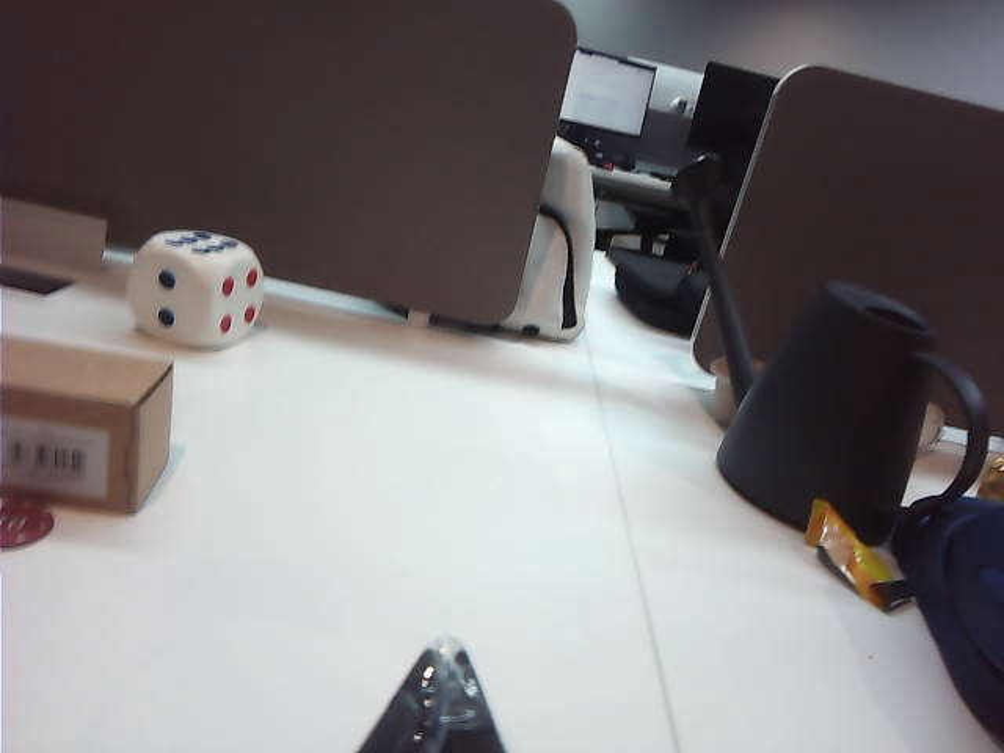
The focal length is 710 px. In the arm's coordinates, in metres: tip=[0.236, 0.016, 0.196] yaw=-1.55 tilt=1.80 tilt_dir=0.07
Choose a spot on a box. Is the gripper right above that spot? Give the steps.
Box: pixel (80, 425)
Going straight down, the gripper lands: below the picture
Offset right in the picture: about -0.200 m
Offset up in the picture: about 0.261 m
Picture right, in the arm's axes = (cos(yaw), sin(yaw)) = (cos(-1.55), sin(-1.55)) = (0.021, -1.000)
Picture up, in the arm's axes = (-sin(yaw), cos(yaw)) = (1.000, 0.021)
Move = offset right * picture right + offset up * picture up = -0.200 * (0.021, -1.000) + 0.261 * (1.000, 0.021) = (0.257, 0.205) m
Target = tip + move = (0.236, 0.016) + (0.257, 0.205) = (0.493, 0.221) m
Distance to move = sqrt(0.257^2 + 0.205^2) = 0.329 m
Lined up (within 0.02 m)? 0.329 >= 0.02, so no
